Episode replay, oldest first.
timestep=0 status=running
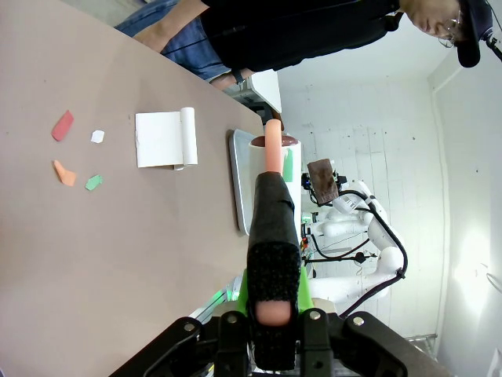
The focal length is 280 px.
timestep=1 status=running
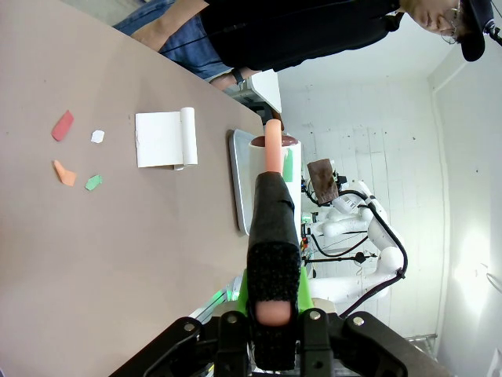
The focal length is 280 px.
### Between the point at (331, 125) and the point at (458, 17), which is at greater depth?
I think the point at (331, 125).

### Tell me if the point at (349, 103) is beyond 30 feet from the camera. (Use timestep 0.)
No

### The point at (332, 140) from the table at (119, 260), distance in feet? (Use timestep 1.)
Somewhere around 12.0 feet.

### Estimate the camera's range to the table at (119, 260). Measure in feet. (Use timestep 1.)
Roughly 1.4 feet from the viewpoint.

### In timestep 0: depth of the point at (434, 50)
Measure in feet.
7.9 feet or so.

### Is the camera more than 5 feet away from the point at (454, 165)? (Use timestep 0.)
Yes

